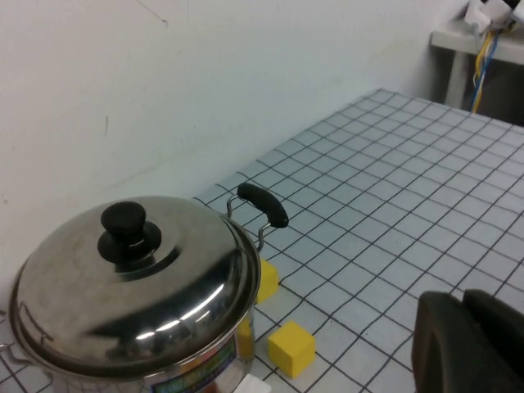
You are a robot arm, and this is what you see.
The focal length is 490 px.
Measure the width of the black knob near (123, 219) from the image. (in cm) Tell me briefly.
To fit around the black knob near (123, 219), the fingers should spread 3.6 cm.

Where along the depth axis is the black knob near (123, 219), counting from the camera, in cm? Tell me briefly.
From the viewpoint of this photo, the black knob near (123, 219) is 41.4 cm away.

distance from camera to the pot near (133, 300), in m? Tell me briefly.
The pot near (133, 300) has a depth from the camera of 0.401 m.

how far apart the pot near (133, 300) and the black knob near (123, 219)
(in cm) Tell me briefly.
The 3D distance between the pot near (133, 300) and the black knob near (123, 219) comes to 6.8 cm.

